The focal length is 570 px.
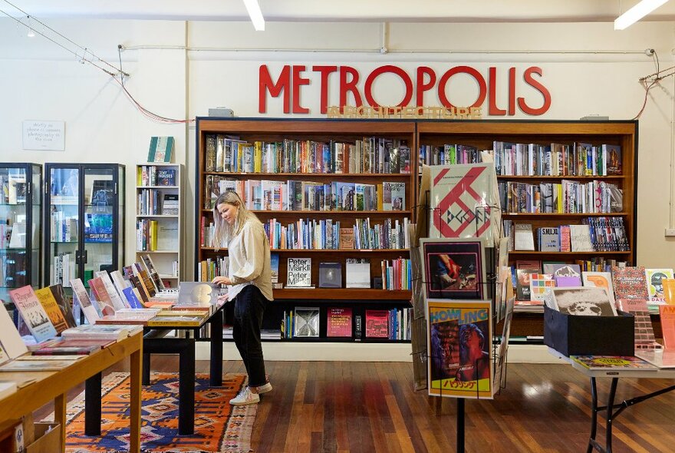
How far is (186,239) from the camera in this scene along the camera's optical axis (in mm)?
6332

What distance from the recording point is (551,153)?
6012 millimetres

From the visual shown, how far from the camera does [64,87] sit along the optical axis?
6.46 metres

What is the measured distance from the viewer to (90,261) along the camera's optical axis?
6.18m

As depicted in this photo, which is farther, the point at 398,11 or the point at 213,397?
the point at 398,11

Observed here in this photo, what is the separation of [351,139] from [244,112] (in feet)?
4.06

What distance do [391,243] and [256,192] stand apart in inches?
60.1

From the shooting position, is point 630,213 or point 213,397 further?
point 630,213

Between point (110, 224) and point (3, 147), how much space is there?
1.60 metres

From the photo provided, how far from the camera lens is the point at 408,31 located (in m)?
6.30

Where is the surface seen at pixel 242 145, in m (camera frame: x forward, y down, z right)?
(6.05, -0.86, -1.01)

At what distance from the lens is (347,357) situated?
595 centimetres

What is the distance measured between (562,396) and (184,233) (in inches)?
162

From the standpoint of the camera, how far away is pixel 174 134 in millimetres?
6238

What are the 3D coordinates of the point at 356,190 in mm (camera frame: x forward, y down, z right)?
(6035, -379, 199)

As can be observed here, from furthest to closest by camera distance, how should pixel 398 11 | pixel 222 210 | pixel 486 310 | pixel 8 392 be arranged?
pixel 398 11
pixel 222 210
pixel 486 310
pixel 8 392

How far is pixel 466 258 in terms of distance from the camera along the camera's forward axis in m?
2.79

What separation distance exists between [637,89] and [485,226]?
4.30 meters

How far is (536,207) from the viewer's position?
19.7ft

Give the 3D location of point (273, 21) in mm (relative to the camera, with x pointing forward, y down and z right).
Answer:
(5637, -2034, -635)

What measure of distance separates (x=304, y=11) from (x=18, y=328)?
404 centimetres

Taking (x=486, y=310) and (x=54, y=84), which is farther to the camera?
(x=54, y=84)

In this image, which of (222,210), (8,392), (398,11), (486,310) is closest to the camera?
(8,392)
